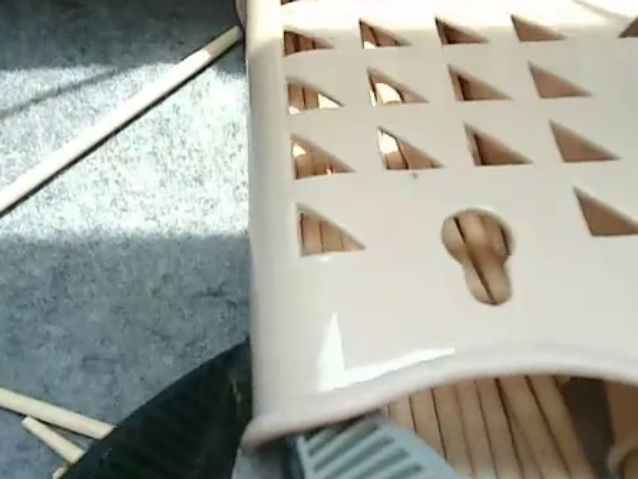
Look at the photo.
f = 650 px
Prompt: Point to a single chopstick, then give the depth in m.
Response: (40, 174), 0.225 m

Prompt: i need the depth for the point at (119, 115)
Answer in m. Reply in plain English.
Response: The depth is 0.230 m.

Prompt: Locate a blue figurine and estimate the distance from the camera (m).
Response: I can't tell, because I don't see any blue figurine.

